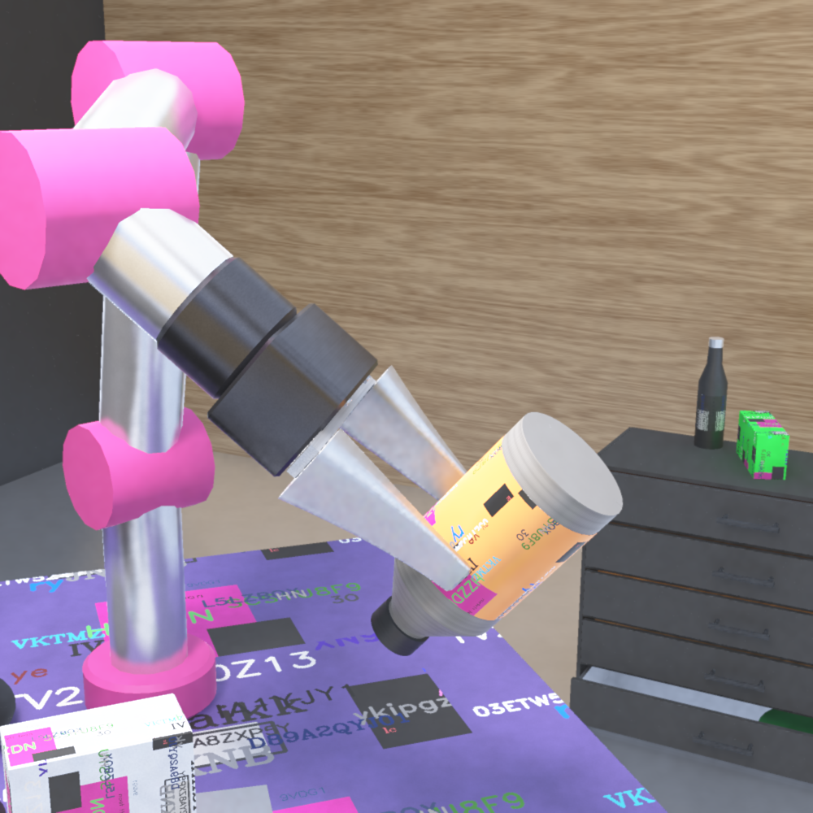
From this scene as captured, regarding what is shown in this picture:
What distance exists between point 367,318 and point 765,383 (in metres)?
1.260

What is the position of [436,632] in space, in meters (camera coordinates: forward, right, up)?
(0.622, 0.015, -0.114)

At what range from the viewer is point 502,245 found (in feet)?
12.014

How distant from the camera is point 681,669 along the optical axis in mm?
2485

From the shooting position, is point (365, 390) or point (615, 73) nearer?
point (365, 390)

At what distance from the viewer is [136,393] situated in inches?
32.81

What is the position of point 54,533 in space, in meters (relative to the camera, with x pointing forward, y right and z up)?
(3.595, -1.029, -0.371)

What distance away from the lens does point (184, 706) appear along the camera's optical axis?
898 mm

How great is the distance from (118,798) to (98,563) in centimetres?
293.8

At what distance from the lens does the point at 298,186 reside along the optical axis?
3.940 metres

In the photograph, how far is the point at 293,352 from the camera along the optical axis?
58.0 centimetres

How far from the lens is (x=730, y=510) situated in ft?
7.737

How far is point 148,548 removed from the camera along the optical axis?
2.874 feet

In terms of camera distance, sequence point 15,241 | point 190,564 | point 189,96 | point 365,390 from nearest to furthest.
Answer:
1. point 15,241
2. point 365,390
3. point 189,96
4. point 190,564

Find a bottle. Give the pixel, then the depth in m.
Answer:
(503, 532), 0.582 m

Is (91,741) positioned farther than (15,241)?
No

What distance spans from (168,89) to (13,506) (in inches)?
130.11

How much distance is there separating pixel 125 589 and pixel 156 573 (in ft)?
0.082
